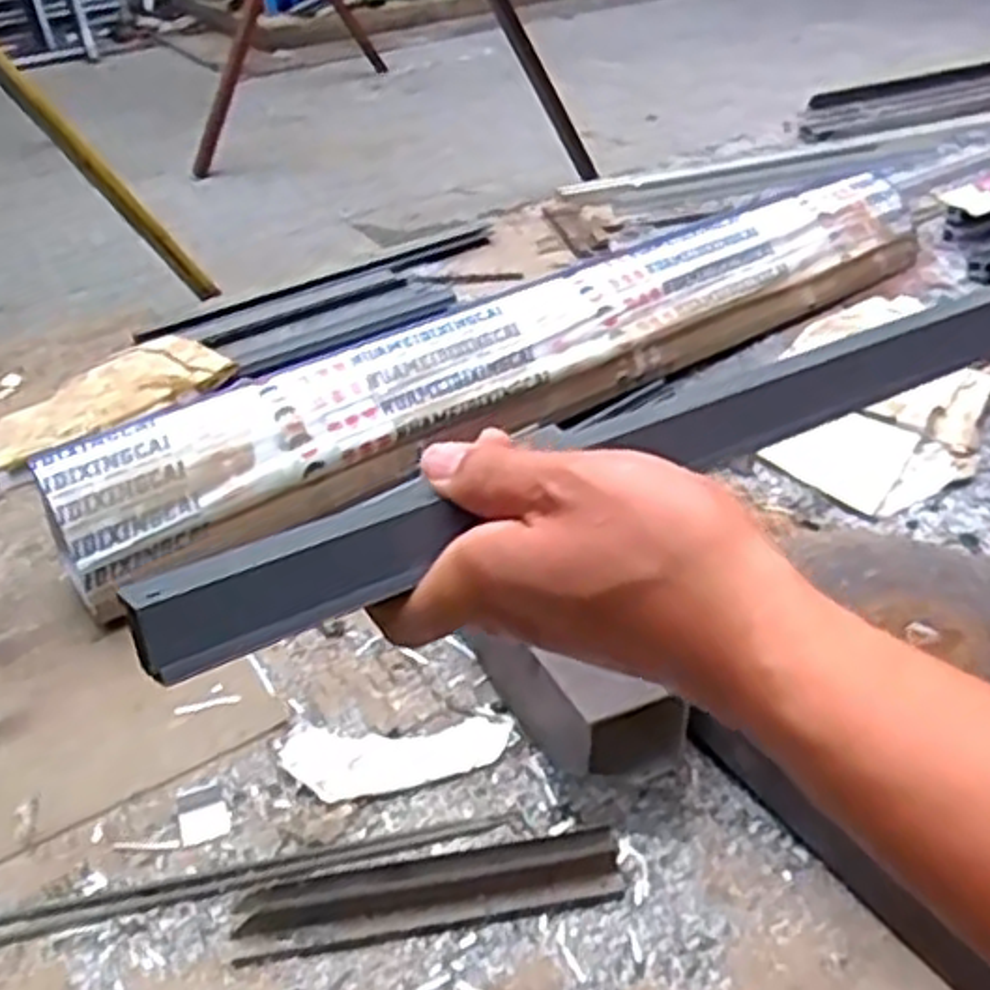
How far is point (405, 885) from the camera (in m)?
0.624
